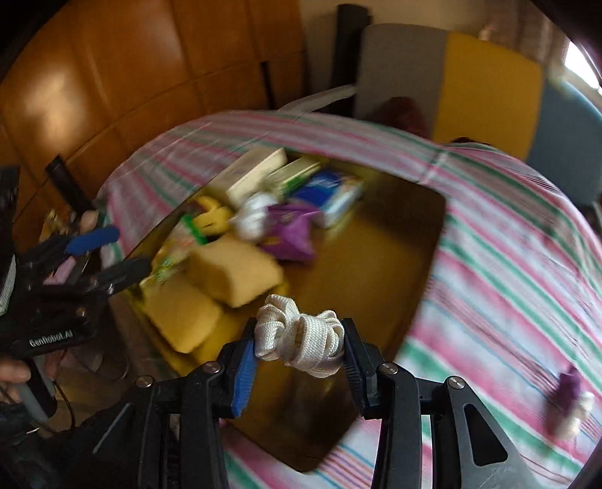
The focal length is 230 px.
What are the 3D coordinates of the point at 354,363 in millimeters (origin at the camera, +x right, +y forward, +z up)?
(22, 83, -39)

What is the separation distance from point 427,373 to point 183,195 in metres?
0.435

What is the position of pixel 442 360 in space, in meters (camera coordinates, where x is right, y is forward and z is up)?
(0.125, 0.162, -0.086)

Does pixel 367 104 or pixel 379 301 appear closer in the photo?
pixel 379 301

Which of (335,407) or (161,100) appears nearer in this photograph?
(335,407)

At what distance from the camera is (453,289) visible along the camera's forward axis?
19.9 centimetres

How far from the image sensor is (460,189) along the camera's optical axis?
0.942ft

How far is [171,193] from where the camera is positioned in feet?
1.246

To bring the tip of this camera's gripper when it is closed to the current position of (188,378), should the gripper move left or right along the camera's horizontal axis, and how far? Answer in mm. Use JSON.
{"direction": "left", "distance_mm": 40}

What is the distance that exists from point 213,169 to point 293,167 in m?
0.207

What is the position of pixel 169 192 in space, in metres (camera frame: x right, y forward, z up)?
(-0.254, 0.383, 0.138)

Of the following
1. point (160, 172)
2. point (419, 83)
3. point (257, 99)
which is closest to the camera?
point (160, 172)

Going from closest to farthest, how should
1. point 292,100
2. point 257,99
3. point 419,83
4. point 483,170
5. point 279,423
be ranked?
point 279,423 < point 483,170 < point 419,83 < point 257,99 < point 292,100

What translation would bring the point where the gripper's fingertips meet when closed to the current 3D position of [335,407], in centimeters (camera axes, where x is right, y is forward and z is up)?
(2.7, 2.6, -7.7)

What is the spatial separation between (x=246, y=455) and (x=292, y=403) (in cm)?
6.4

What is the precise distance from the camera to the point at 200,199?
25.0cm

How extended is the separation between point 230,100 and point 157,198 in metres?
0.830

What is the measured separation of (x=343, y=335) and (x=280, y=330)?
0.029 meters

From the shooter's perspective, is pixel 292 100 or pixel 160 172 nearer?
pixel 160 172

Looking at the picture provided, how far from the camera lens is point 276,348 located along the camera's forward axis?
0.099 m

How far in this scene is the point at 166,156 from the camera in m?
0.513

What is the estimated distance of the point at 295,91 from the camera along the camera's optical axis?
109.9 centimetres

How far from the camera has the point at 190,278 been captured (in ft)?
0.649

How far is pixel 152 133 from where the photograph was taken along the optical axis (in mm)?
692

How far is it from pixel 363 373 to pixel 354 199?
23.5 centimetres

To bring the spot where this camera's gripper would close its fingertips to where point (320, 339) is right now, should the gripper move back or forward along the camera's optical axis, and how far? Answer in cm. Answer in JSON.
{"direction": "back", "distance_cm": 3.3}

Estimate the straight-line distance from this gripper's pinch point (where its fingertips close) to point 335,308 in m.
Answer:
0.084
